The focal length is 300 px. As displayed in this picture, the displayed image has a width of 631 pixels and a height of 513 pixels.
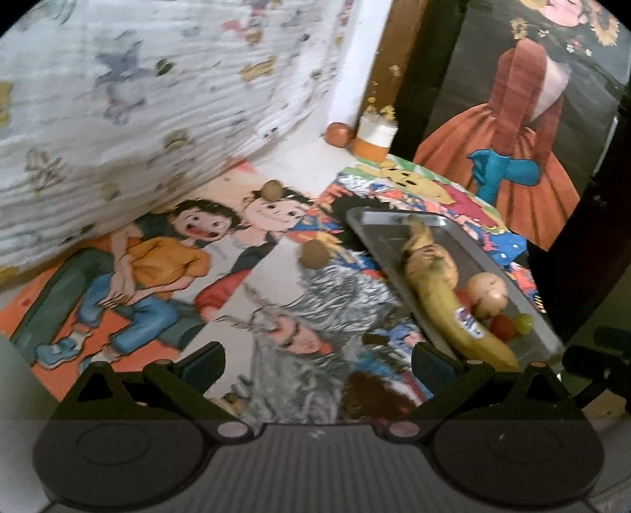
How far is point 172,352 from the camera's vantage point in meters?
0.171

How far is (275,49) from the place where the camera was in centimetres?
28.0

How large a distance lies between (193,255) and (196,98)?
150 mm

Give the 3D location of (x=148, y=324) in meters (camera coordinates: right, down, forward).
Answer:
(-0.120, 0.036, 0.181)

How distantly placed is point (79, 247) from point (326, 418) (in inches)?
9.66

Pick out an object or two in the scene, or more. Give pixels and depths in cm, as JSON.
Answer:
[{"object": "patterned white cloth", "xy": [138, 118], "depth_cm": 17.4}, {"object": "tray", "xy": [378, 225], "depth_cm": 38.3}]

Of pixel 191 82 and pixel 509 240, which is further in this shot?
pixel 509 240

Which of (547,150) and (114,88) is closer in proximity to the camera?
(114,88)

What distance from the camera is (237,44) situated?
22.1cm

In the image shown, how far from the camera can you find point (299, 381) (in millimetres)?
181

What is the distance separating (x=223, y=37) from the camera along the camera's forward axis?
0.199 metres

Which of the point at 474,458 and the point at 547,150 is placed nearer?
the point at 474,458

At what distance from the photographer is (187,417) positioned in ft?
0.210

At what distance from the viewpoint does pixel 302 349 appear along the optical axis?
20.4cm

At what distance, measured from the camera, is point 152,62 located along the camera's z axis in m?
0.153

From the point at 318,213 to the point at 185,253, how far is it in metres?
0.178

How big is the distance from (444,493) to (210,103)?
32.0 cm

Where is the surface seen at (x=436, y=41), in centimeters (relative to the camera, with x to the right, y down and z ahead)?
(35.6, -69.5, 61.3)
